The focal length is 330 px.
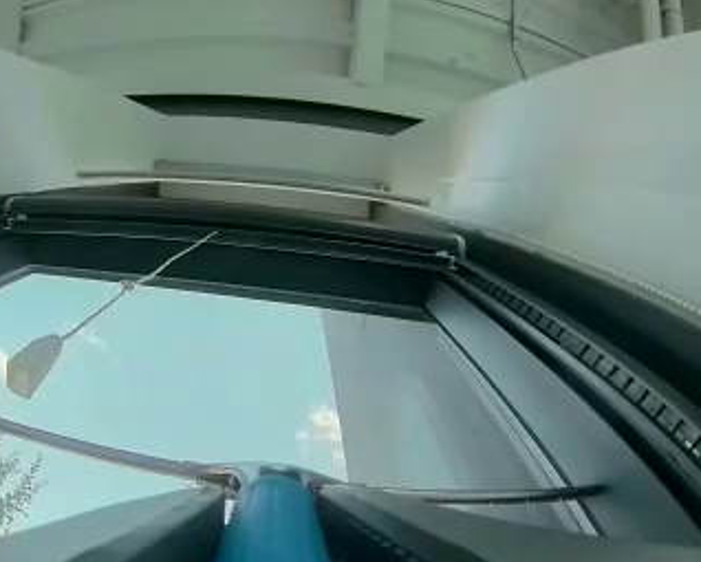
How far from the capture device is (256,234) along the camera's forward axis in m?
0.397

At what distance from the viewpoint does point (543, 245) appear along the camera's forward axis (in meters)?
0.383

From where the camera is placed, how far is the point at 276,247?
1.312ft

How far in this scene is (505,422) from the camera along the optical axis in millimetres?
283

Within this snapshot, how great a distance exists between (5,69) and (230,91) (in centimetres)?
84.1

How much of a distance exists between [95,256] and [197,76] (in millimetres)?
976

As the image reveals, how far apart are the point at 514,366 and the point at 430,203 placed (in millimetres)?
471

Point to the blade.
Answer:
(109,452)

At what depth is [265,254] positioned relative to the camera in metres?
0.410

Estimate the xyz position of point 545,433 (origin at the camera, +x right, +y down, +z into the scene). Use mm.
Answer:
(150, 106, 226)

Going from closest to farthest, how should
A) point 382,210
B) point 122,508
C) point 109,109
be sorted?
point 122,508, point 109,109, point 382,210

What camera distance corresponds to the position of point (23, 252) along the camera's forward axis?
0.361 m

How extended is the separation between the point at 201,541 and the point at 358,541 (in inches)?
1.56

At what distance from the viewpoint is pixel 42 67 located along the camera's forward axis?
15.04 inches

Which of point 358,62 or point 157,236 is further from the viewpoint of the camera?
point 358,62

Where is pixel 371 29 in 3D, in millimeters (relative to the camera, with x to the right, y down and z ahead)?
(113, -903, 1103)

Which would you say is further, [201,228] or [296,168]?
[296,168]

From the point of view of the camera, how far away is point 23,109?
0.361 m
